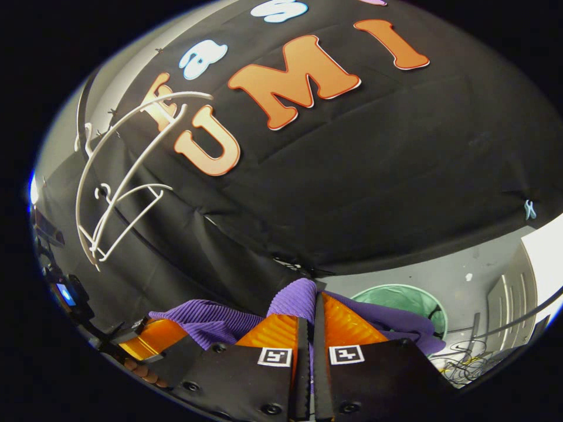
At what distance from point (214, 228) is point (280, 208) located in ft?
1.690

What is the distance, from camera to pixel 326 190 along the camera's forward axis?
73.7 centimetres

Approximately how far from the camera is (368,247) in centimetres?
90.8

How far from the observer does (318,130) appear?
583 millimetres

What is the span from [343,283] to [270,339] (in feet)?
4.302

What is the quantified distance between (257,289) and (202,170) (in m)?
0.992

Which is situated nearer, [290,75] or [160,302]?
[290,75]

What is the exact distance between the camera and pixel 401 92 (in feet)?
1.340

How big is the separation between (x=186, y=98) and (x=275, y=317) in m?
0.863

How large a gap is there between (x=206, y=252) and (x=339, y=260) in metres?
0.842

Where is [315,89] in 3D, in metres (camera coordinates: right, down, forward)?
(0.093, -0.449, 0.485)

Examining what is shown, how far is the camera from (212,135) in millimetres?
662

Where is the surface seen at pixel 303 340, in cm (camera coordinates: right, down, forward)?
(0.9, 7.8, 7.7)

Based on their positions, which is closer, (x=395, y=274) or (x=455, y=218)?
(x=455, y=218)

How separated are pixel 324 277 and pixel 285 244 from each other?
54.5 centimetres

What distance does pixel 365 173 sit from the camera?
2.127 ft

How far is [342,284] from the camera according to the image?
3.939 feet

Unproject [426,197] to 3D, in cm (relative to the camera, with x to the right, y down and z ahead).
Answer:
(61.4, -7.0, 63.0)

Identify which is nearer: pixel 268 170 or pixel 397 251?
pixel 268 170

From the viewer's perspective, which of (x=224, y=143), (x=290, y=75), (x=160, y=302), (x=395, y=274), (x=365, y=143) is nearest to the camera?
(x=290, y=75)

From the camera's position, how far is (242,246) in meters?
1.131

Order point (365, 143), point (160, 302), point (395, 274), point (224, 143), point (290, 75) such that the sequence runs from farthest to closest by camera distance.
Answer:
point (395, 274), point (160, 302), point (224, 143), point (365, 143), point (290, 75)

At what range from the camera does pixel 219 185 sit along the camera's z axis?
2.744ft
